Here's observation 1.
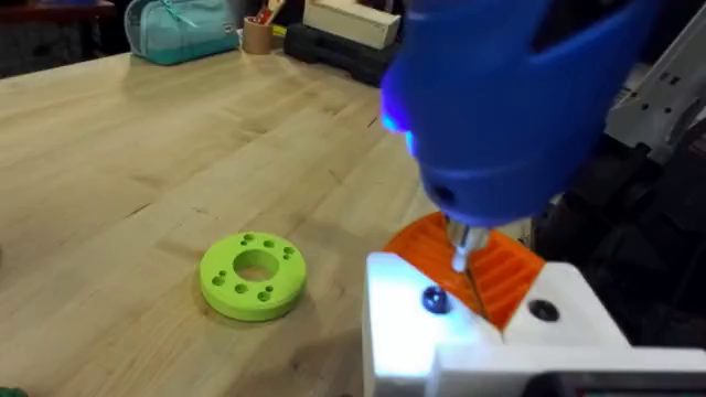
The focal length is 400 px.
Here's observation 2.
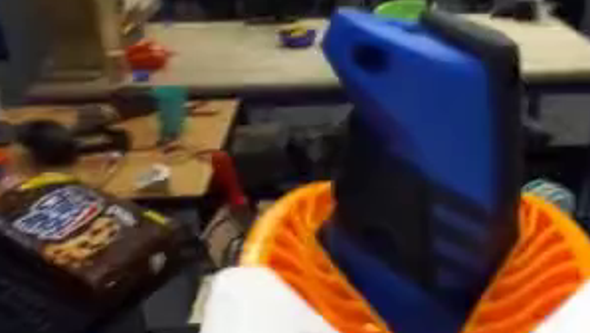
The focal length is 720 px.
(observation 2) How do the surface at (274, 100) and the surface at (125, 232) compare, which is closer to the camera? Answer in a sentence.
The surface at (274, 100) and the surface at (125, 232) differ in depth, and the closer of them is the surface at (125, 232).
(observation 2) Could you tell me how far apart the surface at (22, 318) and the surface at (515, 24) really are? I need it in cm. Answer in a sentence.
The vector from the surface at (22, 318) to the surface at (515, 24) has a length of 273.5 cm.
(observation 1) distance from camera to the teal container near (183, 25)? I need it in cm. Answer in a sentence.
The teal container near (183, 25) appears at a camera distance of 74.0 cm.
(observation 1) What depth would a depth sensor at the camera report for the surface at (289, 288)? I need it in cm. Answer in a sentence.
From the lens, the surface at (289, 288) is about 35.7 cm away.
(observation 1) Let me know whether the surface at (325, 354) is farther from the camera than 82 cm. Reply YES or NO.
NO.
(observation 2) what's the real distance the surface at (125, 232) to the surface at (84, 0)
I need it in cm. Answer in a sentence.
The surface at (84, 0) lies at a distance from the surface at (125, 232) of about 166.4 cm.
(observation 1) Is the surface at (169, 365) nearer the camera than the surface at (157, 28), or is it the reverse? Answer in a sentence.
Of the two, the surface at (169, 365) and the surface at (157, 28), the one nearest the camera is the surface at (169, 365).
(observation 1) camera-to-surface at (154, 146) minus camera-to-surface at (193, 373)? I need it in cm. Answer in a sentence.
The extra depth of the surface at (154, 146) over the surface at (193, 373) is 22.0 cm.
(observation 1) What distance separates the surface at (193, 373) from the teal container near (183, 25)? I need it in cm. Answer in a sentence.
The surface at (193, 373) and the teal container near (183, 25) are 65.8 cm apart.
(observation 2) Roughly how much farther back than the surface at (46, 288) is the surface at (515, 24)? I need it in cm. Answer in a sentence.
The extra depth of the surface at (515, 24) over the surface at (46, 288) is 220.0 cm.
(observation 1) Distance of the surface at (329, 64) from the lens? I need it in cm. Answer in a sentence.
The distance from the camera to the surface at (329, 64) is 93.8 cm.
